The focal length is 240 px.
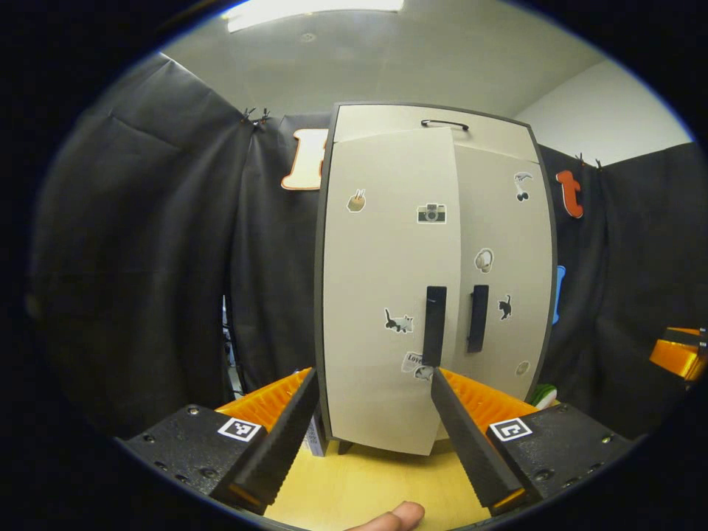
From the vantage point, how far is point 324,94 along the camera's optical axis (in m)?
1.47

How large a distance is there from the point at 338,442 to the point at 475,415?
726 millimetres

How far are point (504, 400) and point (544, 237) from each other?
18.61 inches

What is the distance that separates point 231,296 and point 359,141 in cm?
70.8

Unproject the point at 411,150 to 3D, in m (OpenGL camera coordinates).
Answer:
(0.103, 0.249, -0.390)

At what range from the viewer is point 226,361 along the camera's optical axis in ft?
2.40

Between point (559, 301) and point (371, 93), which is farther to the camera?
point (371, 93)

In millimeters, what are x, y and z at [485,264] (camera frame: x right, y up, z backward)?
(251, 3, -402)

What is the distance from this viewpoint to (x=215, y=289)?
0.69m

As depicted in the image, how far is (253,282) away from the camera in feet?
2.65

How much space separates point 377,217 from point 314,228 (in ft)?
1.41

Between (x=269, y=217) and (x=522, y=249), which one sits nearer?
(x=522, y=249)

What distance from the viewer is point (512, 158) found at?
398 mm

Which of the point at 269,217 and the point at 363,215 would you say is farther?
the point at 269,217

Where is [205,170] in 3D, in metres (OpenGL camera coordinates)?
(-0.492, 0.347, -0.598)

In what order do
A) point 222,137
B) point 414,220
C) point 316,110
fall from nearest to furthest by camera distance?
point 414,220 → point 222,137 → point 316,110

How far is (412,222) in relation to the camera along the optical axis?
386 millimetres

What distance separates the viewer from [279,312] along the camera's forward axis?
0.82m

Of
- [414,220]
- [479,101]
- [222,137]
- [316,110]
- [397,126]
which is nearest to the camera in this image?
[414,220]

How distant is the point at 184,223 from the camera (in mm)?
546

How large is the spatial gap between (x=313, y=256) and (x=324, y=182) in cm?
38.9

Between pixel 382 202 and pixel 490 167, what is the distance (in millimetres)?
265

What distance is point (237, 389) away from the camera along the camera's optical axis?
779mm
